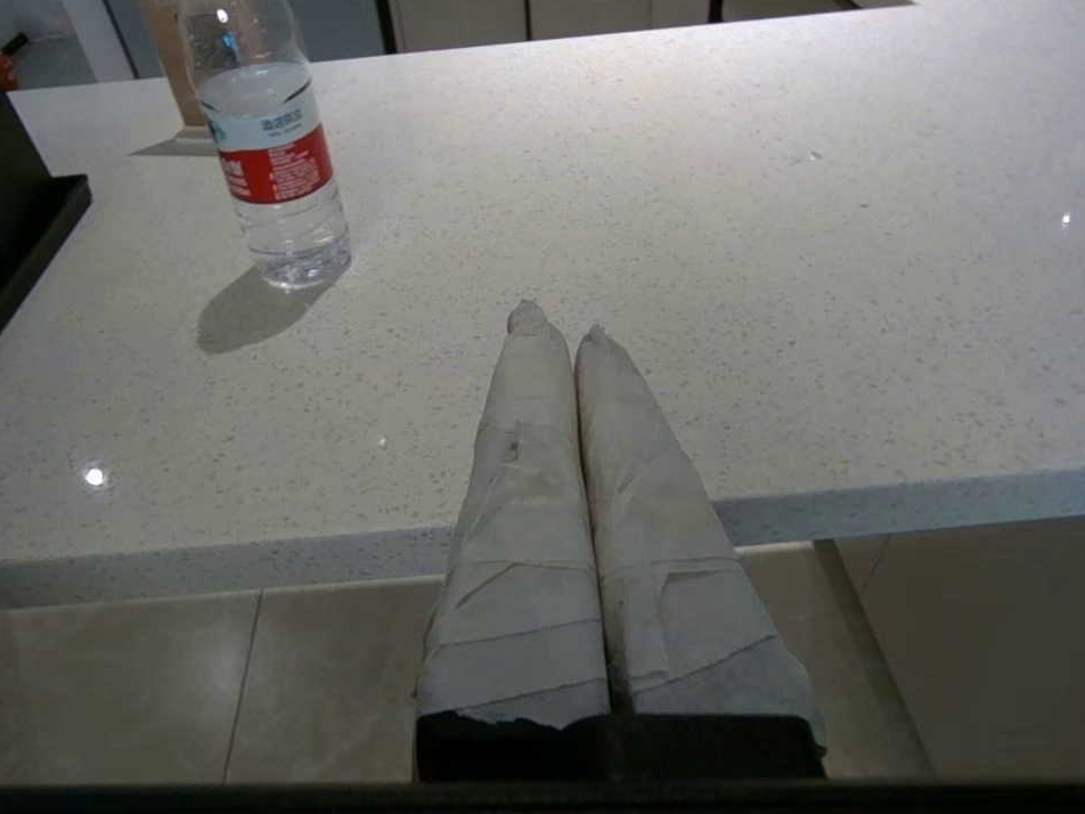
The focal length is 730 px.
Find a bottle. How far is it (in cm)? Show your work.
Position in the image: (238, 25)
Endpoints: (217, 147), (319, 121)
Size in the image = sqrt((319 - 217)^2 + (147 - 121)^2) = 105 px
Actual size: about 5.8 cm
Depth = focal length * actual size / size in the image = 730 * 5.8 / 105 = 40.3 cm
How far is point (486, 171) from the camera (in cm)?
55.7
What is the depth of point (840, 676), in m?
1.140
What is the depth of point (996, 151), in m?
0.525
